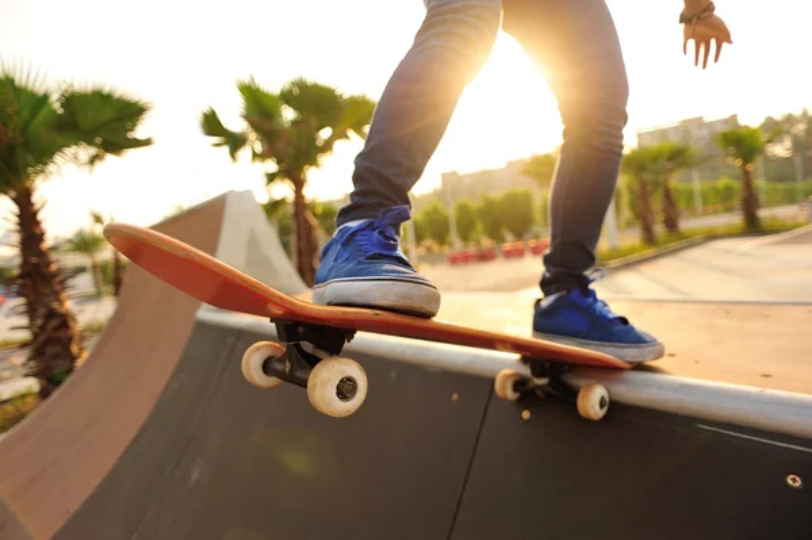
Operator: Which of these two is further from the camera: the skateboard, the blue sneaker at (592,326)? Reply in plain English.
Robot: In this photo, of the skateboard and the blue sneaker at (592,326), the more distant one is the blue sneaker.
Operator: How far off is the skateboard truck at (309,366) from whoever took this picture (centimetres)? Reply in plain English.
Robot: From where the picture was taken, the skateboard truck at (309,366) is about 79.2 centimetres away.
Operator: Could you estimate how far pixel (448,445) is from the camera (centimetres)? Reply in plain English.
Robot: In camera coordinates, pixel (448,445) has a depth of 94.2 centimetres.
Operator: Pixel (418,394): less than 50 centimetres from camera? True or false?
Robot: False.
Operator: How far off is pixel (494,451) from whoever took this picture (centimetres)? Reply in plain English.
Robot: From the viewpoint of this photo, pixel (494,451) is 90.2 centimetres away.
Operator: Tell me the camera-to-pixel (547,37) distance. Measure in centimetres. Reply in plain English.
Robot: The distance between the lens and pixel (547,37) is 98.3 centimetres.
